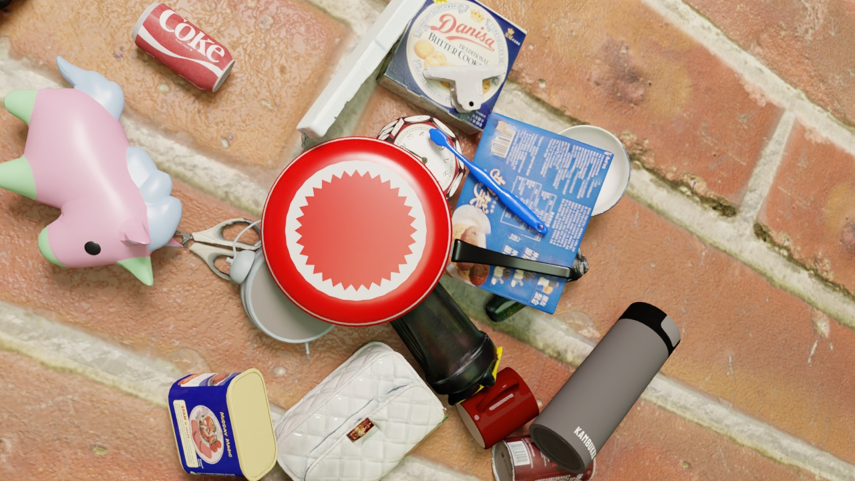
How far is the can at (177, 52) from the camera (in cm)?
66.5
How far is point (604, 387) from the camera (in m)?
0.764
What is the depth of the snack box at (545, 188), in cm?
75.3
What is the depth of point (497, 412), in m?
0.744
